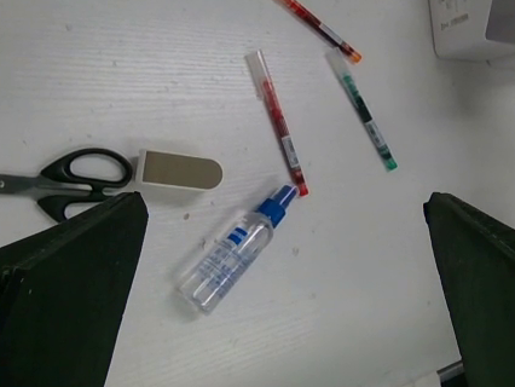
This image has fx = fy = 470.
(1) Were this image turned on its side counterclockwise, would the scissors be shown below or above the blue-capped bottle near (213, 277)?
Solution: Below.
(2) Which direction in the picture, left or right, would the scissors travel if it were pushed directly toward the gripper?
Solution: Right.
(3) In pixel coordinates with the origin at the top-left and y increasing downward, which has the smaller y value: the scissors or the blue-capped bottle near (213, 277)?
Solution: The scissors.
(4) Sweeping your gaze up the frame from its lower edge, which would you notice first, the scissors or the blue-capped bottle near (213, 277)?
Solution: The blue-capped bottle.
